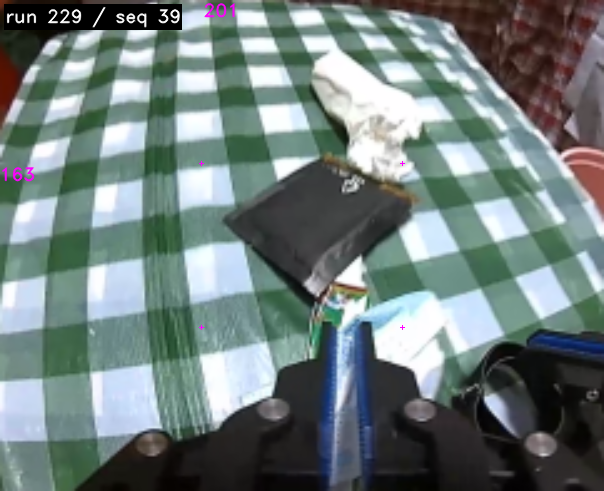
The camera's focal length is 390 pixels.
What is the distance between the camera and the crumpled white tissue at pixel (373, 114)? About 0.230 m
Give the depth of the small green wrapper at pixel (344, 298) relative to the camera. About 0.183 m
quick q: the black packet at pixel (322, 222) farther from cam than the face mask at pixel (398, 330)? Yes
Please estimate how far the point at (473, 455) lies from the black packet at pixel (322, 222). About 0.155 m
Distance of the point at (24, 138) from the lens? About 0.238 m
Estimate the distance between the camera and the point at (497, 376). About 0.174 m
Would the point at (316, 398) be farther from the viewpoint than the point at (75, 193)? No
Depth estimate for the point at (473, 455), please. About 0.061 m
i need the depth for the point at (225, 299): About 0.188 m
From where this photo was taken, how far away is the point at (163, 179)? About 0.227 m
